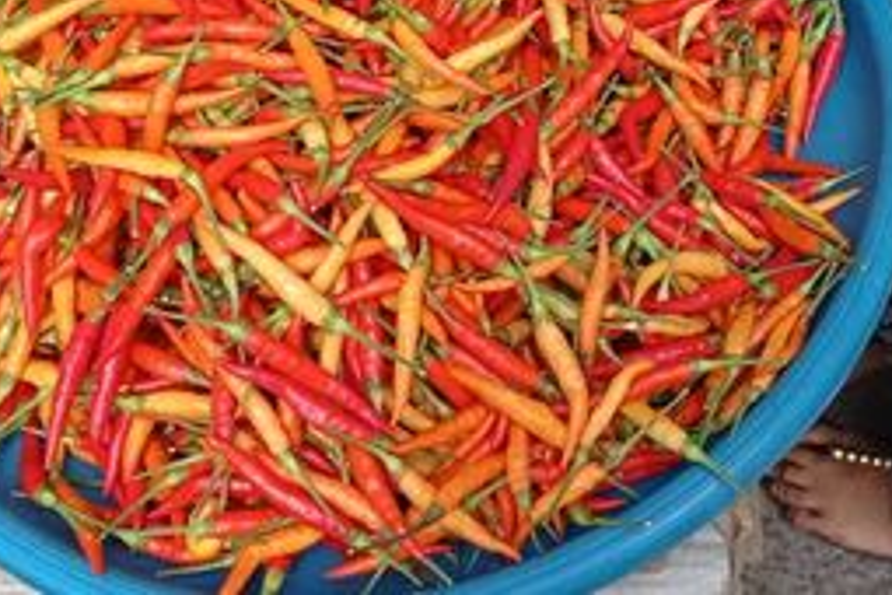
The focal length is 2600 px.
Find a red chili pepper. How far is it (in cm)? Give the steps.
Pixel: (313, 404)
Edges: (229, 365), (383, 435)
Size in the image = √((383 - 229)² + (435 - 365)²) = 169 px
Physical size ≈ 6.2 cm
Depth = focal length × physical size / size in the image = 2600 × 6.2 / 169 = 95.4 cm
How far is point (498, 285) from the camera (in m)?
0.988
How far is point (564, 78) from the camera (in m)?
1.046
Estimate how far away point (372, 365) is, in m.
0.974
